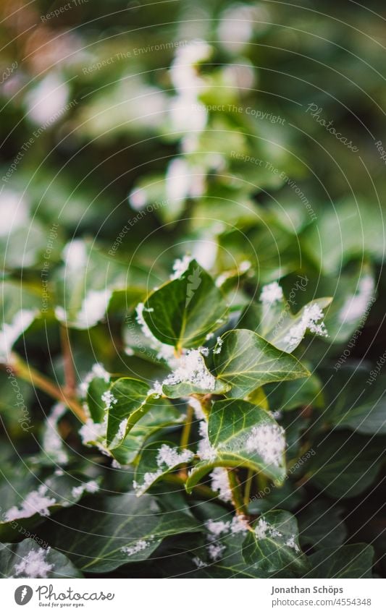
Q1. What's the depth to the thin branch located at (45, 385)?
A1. roughly 29.0 cm

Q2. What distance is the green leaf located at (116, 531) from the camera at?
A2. roughly 23.6 cm

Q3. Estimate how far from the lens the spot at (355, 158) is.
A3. roughly 38.5 cm

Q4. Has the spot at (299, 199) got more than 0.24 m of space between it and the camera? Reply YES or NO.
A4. YES

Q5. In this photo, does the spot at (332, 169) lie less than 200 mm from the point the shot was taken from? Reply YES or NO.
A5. NO

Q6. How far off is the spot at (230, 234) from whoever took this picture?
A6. roughly 30.0 cm

